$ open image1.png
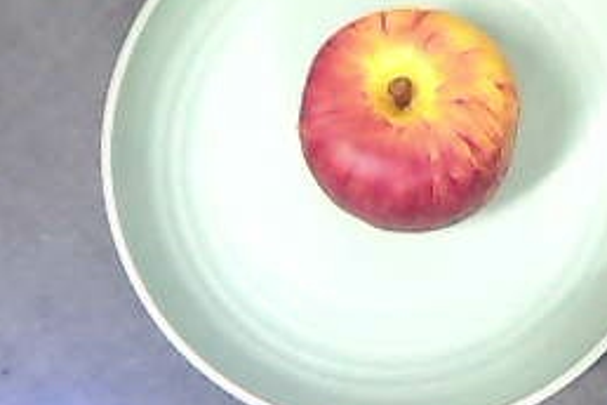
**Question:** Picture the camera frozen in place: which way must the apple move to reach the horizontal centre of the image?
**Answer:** left

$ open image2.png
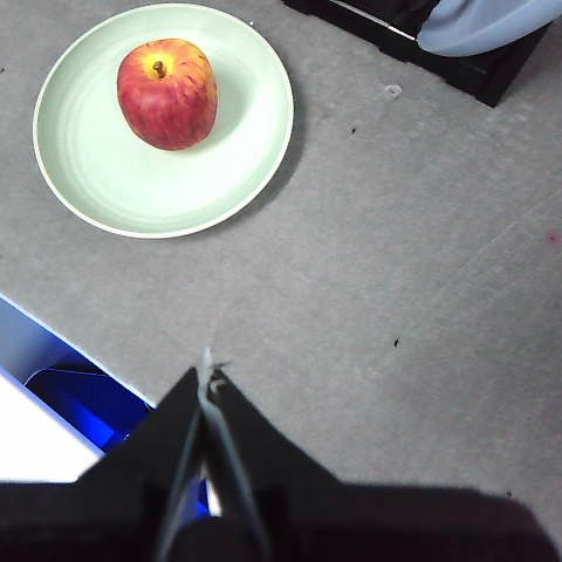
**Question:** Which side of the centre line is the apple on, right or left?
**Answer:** left

